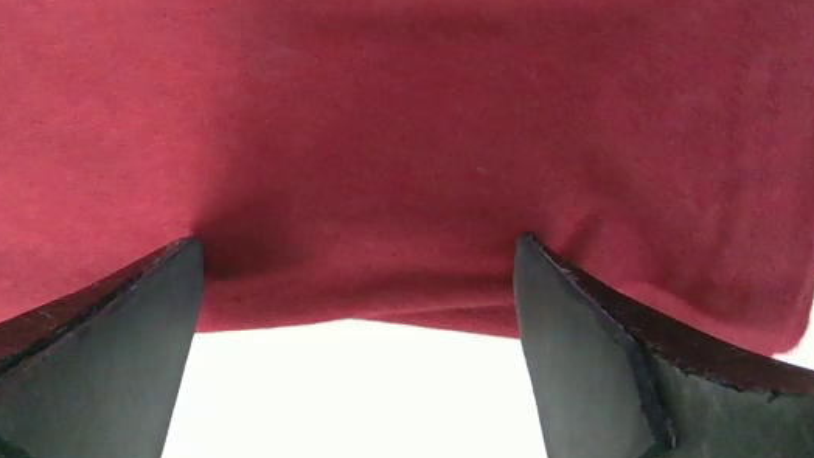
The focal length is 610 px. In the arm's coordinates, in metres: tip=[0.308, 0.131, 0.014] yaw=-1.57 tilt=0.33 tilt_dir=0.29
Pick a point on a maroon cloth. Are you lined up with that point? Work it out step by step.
Maroon cloth: at (359, 48)
Going straight down, the gripper lands at: (355, 254)
Offset right in the picture: about 0.002 m
Offset up in the picture: about 0.050 m
Picture right, in the arm's axes = (cos(yaw), sin(yaw)) = (cos(-1.57), sin(-1.57)) = (0.001, -1.000)
Picture up, in the arm's axes = (-sin(yaw), cos(yaw)) = (1.000, 0.001)
Move = offset right * picture right + offset up * picture up = 0.002 * (0.001, -1.000) + 0.050 * (1.000, 0.001) = (0.050, -0.002) m
Target = tip + move = (0.308, 0.131) + (0.050, -0.002) = (0.358, 0.129) m
Distance to move = sqrt(0.050^2 + (-0.002)^2) = 0.050 m
Lined up (within 0.02 m)? 0.050 >= 0.02, so no
